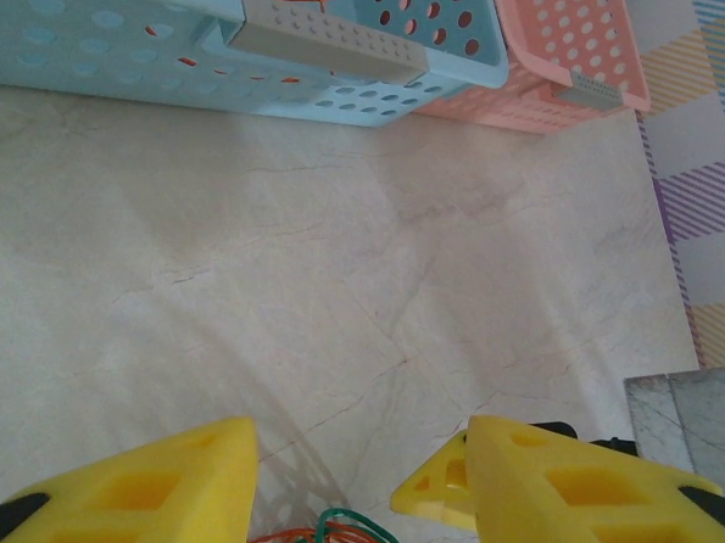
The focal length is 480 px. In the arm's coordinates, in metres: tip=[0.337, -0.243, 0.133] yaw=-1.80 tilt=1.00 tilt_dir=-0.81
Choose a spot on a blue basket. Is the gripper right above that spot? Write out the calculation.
Blue basket: pixel (151, 34)
Where the gripper would land: (158, 434)
Offset right in the image ~ -0.038 m
Offset up in the image ~ 0.115 m
Image right, in the arm's axes = (cos(yaw), sin(yaw)) = (cos(-1.80), sin(-1.80)) = (-0.227, -0.974)
Image up, in the arm's axes = (-sin(yaw), cos(yaw)) = (0.974, -0.227)
Move = offset right * image right + offset up * image up = -0.038 * (-0.227, -0.974) + 0.115 * (0.974, -0.227) = (0.121, 0.011) m
Goal = tip + move = (0.337, -0.243) + (0.121, 0.011) = (0.458, -0.232) m
Distance to move = sqrt(0.121**2 + 0.011**2) = 0.121 m
Lined up (within 0.02 m)? 0.121 >= 0.02, so no
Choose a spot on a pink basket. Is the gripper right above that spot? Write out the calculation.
Pink basket: pixel (563, 15)
Where the gripper would land: (158, 434)
Offset right in the image ~ 0.275 m
Offset up in the image ~ 0.332 m
Image right, in the arm's axes = (cos(yaw), sin(yaw)) = (cos(-1.80), sin(-1.80)) = (-0.227, -0.974)
Image up, in the arm's axes = (-sin(yaw), cos(yaw)) = (0.974, -0.227)
Move = offset right * image right + offset up * image up = 0.275 * (-0.227, -0.974) + 0.332 * (0.974, -0.227) = (0.261, -0.343) m
Goal = tip + move = (0.337, -0.243) + (0.261, -0.343) = (0.598, -0.586) m
Distance to move = sqrt(0.261**2 + (-0.343)**2) = 0.431 m
Lined up (within 0.02 m)? 0.431 >= 0.02, so no
